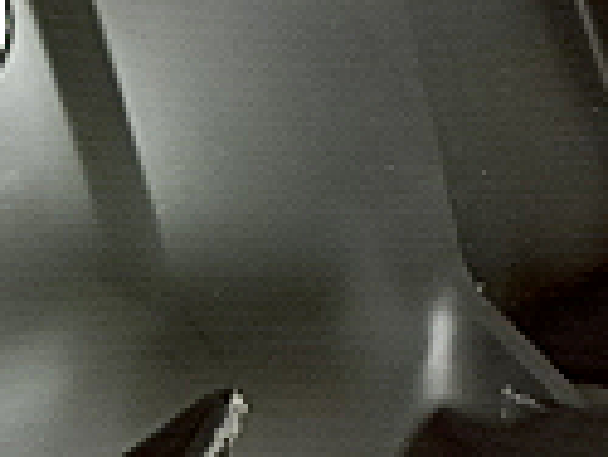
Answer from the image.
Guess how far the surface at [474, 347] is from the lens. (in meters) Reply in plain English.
From where the picture was taken, the surface at [474, 347] is about 0.179 m away.
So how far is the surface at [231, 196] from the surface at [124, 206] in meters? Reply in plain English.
Between the surface at [231, 196] and the surface at [124, 206], the distance is 0.036 m.
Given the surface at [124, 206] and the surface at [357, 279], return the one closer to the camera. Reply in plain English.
Of the surface at [124, 206] and the surface at [357, 279], the one in front from the camera's view is the surface at [124, 206].
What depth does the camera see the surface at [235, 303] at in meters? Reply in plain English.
The surface at [235, 303] sits 0.154 m from the camera.
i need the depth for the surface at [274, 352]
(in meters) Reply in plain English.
The distance from the camera to the surface at [274, 352] is 0.159 m.
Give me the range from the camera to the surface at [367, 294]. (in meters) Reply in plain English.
The image puts the surface at [367, 294] at a depth of 0.175 m.
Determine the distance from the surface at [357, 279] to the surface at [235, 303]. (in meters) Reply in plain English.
Straight-line distance, the surface at [357, 279] to the surface at [235, 303]: 0.050 m.
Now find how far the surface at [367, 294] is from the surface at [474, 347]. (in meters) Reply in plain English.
The distance from the surface at [474, 347] to the surface at [367, 294] is 0.050 m.
